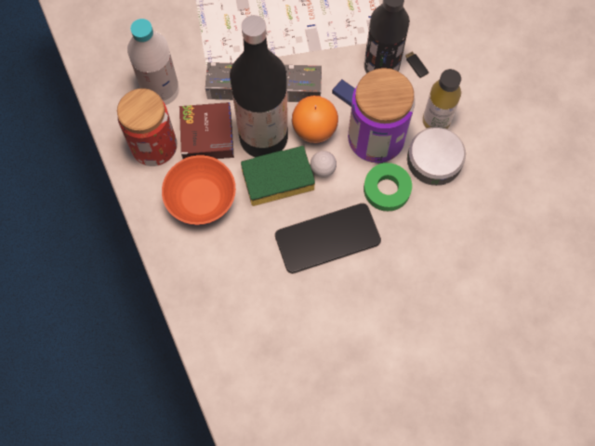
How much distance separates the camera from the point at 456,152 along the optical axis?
1.22 m

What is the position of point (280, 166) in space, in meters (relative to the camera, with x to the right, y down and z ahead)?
(-0.026, -0.083, 1.221)

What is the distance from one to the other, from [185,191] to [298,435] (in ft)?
1.29

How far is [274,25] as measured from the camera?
1.34m

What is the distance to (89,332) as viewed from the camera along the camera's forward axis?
6.636 feet

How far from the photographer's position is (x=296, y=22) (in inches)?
52.89

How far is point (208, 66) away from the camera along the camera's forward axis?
127.5cm

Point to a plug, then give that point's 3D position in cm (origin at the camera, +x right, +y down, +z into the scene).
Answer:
(416, 64), at (19.0, -25.2, 130.8)

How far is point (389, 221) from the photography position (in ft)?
4.02

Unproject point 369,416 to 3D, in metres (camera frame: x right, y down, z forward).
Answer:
(0.099, 0.265, 1.126)

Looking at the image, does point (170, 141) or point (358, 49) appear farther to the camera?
point (358, 49)

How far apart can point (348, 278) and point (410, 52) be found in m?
0.39

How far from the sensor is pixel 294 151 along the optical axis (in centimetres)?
123.0

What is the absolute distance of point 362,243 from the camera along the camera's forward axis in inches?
47.38

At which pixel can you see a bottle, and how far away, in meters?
[259, 92], 1.076 meters

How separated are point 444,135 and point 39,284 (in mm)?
1235

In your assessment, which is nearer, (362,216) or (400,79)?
(400,79)

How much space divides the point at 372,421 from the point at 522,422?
204 mm
